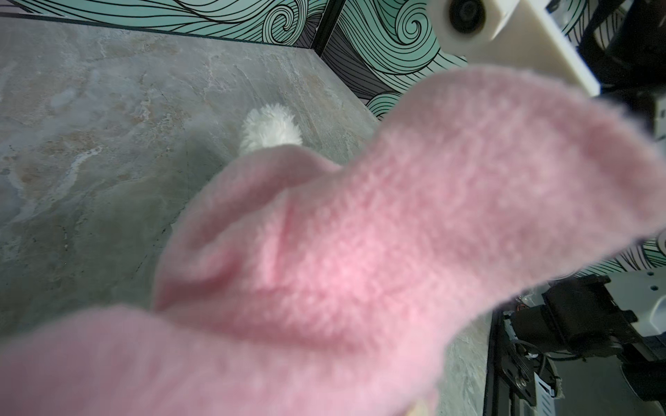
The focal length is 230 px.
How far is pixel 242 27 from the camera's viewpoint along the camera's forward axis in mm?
524

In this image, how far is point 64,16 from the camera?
323 mm

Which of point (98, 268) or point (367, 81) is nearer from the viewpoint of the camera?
point (98, 268)

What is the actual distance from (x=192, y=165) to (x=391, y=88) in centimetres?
59.1

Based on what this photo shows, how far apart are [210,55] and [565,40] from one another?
0.484 metres

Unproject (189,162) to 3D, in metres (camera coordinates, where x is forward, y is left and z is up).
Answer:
(0.282, 0.168, 0.058)

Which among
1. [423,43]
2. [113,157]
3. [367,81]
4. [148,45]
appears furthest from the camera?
[367,81]

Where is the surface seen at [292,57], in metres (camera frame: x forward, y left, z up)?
(0.581, 0.087, 0.364)

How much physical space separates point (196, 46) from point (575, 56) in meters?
0.508

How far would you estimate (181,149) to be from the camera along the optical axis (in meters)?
0.286

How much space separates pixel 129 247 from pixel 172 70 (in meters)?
0.277

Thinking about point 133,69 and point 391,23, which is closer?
point 133,69

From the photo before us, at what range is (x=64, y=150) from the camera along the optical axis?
8.77 inches

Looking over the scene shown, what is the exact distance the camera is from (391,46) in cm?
63.1

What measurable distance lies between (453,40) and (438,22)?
0.038 feet

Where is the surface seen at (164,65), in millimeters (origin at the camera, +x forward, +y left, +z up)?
(349, 244, 208)

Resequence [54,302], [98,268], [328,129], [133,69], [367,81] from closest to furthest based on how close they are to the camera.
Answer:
1. [54,302]
2. [98,268]
3. [133,69]
4. [328,129]
5. [367,81]

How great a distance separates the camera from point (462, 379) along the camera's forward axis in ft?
1.035

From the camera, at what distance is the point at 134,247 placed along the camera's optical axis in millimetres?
209

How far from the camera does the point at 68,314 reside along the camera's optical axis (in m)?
0.168

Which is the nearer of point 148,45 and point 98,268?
point 98,268

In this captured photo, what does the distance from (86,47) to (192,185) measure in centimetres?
22.9

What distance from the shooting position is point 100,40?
31.5cm
